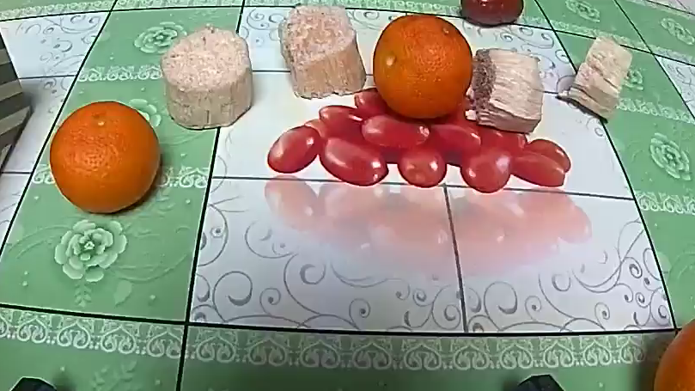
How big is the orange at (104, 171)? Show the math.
Real span: about 3.0 cm
Opposite edges: (104, 101), (104, 212)
Apparent span = 212 - 101 = 111 px
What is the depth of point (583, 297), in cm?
12.7
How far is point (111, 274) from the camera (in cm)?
13.2
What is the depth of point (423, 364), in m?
0.118
